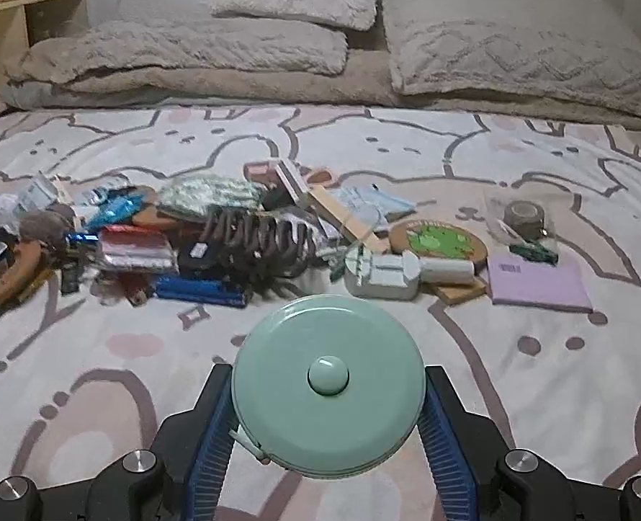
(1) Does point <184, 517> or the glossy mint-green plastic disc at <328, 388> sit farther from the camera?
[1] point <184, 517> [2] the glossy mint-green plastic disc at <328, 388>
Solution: 2
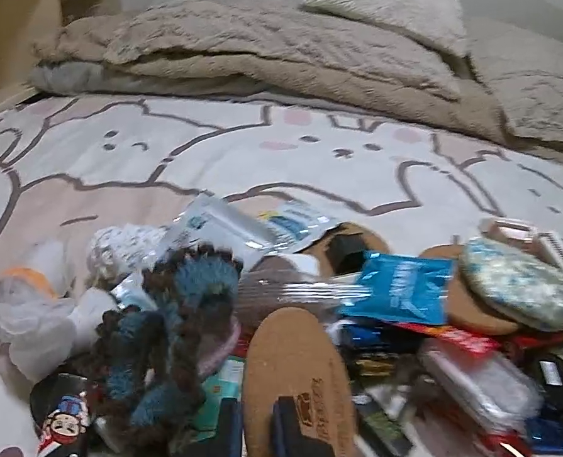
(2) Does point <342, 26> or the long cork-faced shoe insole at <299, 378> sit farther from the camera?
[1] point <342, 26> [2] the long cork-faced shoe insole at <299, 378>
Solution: 1
